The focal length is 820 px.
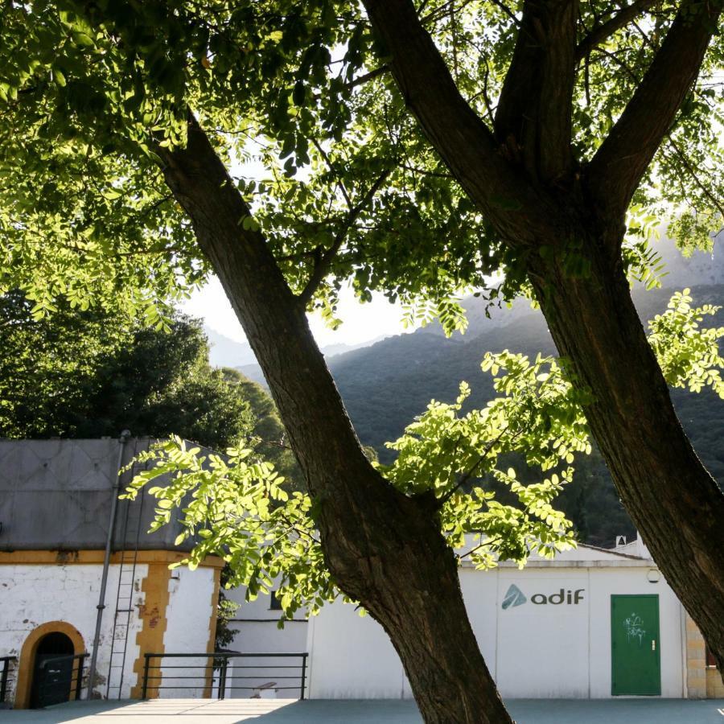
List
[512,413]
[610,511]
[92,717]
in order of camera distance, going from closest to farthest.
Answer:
1. [512,413]
2. [92,717]
3. [610,511]

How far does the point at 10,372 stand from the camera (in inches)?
898

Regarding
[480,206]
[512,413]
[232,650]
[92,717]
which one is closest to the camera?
[480,206]

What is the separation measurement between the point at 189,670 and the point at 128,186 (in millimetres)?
14235

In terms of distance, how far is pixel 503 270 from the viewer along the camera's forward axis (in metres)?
4.36

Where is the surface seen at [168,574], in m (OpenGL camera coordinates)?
(-3.95, -4.35, -16.72)

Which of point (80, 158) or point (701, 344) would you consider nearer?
point (701, 344)

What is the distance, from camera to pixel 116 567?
17.0 metres

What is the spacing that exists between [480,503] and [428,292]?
174 cm

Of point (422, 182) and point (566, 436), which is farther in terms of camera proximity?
point (422, 182)

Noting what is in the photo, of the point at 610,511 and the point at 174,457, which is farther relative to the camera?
the point at 610,511

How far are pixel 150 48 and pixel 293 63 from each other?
5.02 ft

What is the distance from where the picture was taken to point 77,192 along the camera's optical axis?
5.52 m

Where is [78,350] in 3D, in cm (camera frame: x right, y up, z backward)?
(-814, 33, -2348)

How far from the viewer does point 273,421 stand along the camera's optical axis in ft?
126

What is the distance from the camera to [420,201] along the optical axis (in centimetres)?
497

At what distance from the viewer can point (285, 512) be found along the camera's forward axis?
364cm

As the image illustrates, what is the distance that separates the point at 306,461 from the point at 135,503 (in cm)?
1527

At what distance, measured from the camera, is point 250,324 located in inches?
134

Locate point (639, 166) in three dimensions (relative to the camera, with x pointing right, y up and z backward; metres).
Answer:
(1.08, 0.76, -3.18)

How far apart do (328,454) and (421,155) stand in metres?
2.93

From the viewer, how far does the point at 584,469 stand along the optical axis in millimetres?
36031

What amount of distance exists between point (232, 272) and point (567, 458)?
71.5 inches
